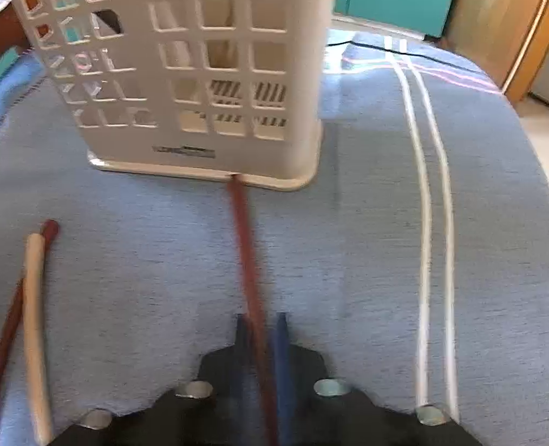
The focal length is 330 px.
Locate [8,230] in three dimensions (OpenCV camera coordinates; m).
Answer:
(-0.153, 0.002, 0.148)

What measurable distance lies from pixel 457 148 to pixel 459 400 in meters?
0.14

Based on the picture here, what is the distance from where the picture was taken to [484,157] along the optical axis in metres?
0.17

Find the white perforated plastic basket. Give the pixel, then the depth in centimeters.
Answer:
(208, 51), 11.3 centimeters

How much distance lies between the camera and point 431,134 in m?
0.18

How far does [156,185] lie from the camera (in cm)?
16.8

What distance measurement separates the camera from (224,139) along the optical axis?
148 millimetres

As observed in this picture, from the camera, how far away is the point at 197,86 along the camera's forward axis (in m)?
0.12

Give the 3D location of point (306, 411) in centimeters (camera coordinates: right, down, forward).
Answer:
(0.8, 4.6, 7.2)

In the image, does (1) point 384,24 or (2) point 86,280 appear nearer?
(2) point 86,280

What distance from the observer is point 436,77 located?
0.21 meters

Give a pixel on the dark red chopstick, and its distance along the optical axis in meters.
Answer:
(247, 257), 0.144 meters

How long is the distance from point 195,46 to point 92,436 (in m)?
0.12

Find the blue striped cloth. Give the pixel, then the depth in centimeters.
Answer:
(376,240), 14.7 centimeters

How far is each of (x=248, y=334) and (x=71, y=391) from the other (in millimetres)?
82

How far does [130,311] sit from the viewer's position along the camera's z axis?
0.13 m

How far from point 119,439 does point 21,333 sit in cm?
10.3

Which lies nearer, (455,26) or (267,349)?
(267,349)

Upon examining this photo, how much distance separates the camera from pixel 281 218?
0.16 metres

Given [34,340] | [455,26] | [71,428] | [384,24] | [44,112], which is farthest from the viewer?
[384,24]
